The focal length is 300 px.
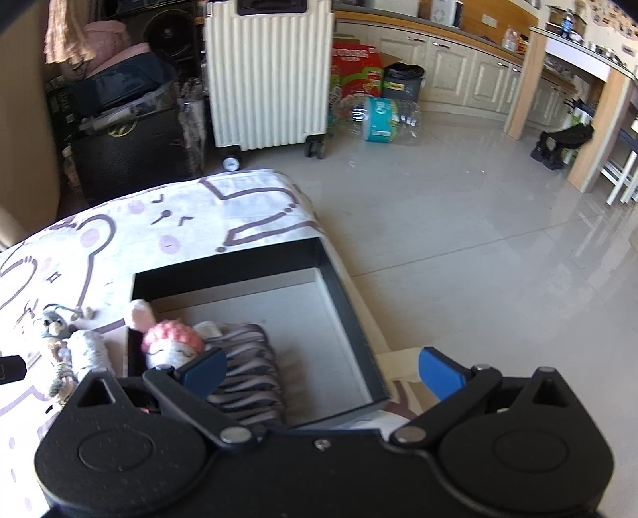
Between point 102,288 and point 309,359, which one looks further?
point 102,288

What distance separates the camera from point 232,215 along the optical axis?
42.4cm

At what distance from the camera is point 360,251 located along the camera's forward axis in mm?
641

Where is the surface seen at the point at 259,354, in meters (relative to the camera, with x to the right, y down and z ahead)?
(-0.055, 0.064, 0.237)

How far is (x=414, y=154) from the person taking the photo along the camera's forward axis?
0.981m

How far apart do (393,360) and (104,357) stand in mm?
304

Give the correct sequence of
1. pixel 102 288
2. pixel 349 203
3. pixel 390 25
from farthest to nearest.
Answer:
pixel 390 25 → pixel 349 203 → pixel 102 288

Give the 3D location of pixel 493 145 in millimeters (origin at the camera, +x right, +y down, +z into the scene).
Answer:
(825, -647, 1192)

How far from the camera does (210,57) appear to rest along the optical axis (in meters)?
0.568

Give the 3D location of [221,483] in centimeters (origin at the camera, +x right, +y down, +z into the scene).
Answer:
(-1.9, 3.7, 4.1)

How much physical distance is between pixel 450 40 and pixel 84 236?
1.726 m

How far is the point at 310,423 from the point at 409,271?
47.8 cm

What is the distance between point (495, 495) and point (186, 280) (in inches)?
11.96

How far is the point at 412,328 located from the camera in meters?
0.522

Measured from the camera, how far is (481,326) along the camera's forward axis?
529 millimetres

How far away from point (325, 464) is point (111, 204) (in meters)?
0.562

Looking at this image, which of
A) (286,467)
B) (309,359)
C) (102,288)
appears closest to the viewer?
(286,467)

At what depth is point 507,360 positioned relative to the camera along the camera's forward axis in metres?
0.482

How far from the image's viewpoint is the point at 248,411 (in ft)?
0.662

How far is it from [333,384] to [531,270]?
0.660 metres

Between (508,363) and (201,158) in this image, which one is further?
(201,158)

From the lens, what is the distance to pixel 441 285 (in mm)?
591

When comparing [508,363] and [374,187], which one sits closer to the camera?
[508,363]
